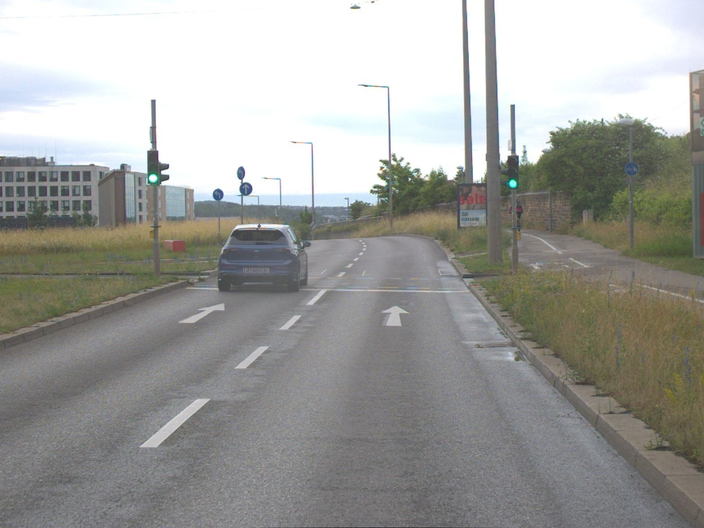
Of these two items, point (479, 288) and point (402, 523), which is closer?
point (402, 523)

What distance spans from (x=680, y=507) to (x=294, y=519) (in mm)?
2197

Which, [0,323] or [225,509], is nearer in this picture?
[225,509]

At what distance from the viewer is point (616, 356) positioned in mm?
14366

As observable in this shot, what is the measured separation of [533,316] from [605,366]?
328 inches

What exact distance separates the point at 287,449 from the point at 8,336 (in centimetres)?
928

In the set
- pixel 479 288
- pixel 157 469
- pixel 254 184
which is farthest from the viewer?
pixel 254 184

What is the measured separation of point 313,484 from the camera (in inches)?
354

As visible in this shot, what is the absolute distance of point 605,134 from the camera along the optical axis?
6934 cm

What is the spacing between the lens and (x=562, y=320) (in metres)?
19.2

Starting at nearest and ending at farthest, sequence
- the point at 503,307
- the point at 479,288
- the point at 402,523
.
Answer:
the point at 402,523 < the point at 503,307 < the point at 479,288

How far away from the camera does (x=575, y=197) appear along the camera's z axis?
73632mm

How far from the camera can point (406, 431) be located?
37.2ft

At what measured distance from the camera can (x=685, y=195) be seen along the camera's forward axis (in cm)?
5808

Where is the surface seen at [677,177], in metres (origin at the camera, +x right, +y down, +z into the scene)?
(14.16, -3.75, 65.45)

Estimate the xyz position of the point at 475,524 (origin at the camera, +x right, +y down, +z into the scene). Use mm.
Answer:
(645, 1348, 7846)

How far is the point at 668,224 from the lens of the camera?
2012 inches

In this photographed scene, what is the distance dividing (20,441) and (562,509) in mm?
4215

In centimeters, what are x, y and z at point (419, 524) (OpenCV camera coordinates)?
(35, 133, 776)

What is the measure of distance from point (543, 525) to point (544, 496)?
914 mm

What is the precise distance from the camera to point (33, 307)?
75.3 feet

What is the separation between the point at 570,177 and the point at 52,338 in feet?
173

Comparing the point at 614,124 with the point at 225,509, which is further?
the point at 614,124
